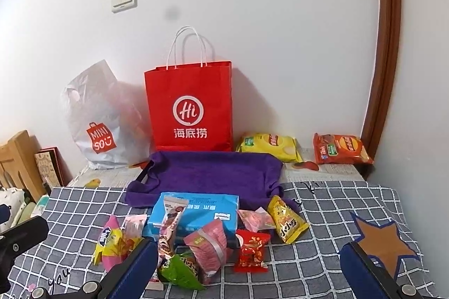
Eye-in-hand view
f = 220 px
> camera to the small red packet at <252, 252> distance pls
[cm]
32.6 cm from the camera.
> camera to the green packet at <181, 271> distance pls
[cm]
27.7 cm from the camera.
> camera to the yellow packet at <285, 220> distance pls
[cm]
37.7 cm from the camera.
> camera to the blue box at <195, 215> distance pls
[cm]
35.3 cm from the camera.
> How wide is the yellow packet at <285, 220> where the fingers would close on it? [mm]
45 mm or so.
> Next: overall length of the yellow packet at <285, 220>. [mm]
I'd say 83 mm.
